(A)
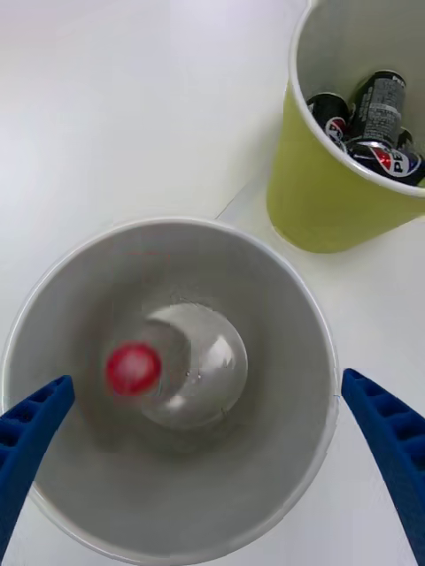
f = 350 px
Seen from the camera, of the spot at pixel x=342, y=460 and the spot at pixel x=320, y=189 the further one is the spot at pixel x=342, y=460.
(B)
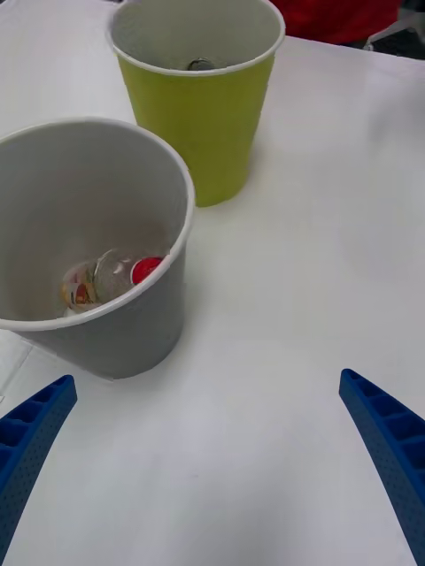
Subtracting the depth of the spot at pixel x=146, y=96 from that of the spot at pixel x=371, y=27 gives 16.2 inches.
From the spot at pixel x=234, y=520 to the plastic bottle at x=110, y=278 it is 12.0 inches.
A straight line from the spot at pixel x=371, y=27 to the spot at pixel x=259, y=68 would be 26.0 inches long.
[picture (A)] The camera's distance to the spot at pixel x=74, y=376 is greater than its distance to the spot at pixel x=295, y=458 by 2.6 inches.
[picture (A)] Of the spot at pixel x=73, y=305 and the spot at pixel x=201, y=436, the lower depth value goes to the spot at pixel x=73, y=305.
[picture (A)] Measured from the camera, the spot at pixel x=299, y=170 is 11.9 inches away.
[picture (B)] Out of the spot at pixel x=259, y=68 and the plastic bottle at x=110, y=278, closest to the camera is the spot at pixel x=259, y=68.
